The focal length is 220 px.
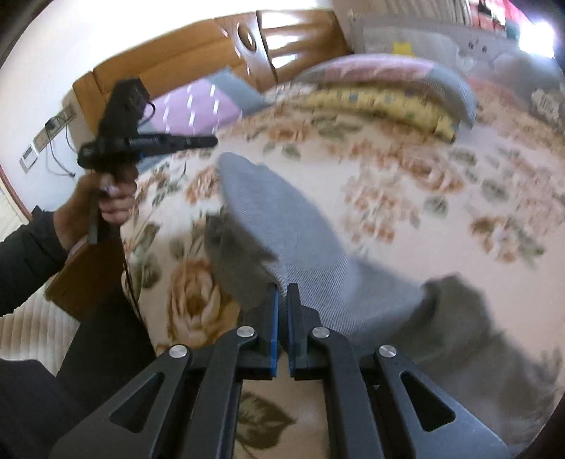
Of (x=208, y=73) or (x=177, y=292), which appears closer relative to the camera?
(x=177, y=292)

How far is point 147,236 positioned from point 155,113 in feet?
1.952

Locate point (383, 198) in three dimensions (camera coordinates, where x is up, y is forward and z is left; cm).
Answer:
(5.1, 30.1, -15.7)

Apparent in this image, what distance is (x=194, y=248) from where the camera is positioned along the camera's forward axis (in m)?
0.309

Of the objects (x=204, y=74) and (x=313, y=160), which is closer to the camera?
(x=313, y=160)

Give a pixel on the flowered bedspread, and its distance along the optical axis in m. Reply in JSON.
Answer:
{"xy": [424, 212], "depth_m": 0.261}

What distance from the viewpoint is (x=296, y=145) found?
0.485 meters

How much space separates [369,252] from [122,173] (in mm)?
310

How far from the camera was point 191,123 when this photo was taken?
26.98 inches

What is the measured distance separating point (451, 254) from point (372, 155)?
0.262 metres

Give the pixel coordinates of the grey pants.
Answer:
(300,247)

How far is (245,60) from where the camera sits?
0.857 metres

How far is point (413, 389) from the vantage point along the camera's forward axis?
1.73 inches

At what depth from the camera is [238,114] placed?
768mm

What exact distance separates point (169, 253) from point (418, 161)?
1.573ft

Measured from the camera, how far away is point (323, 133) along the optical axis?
19.62 inches

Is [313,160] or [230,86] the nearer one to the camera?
[313,160]

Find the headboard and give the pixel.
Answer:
[198, 46]

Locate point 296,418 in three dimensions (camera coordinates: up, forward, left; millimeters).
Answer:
(-156, 132, -13)

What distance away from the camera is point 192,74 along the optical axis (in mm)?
741
